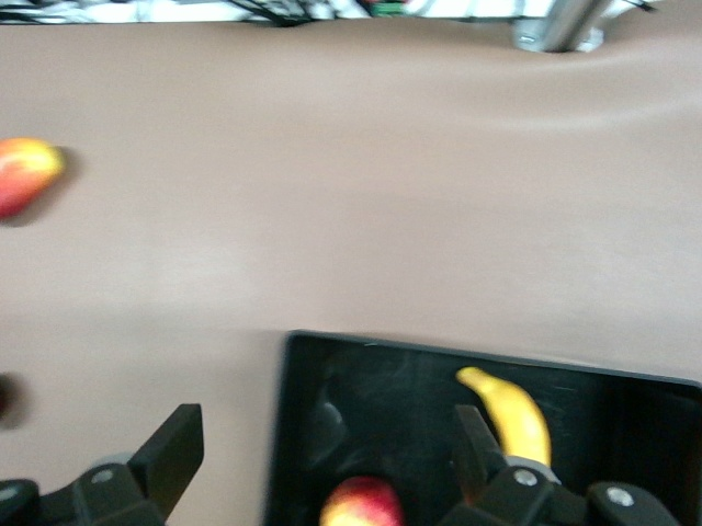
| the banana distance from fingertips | 271 mm. |
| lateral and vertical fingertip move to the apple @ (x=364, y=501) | 19 mm right / 159 mm down. |
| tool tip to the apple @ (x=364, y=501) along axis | 191 mm. |
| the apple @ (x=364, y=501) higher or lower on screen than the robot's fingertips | Lower. |
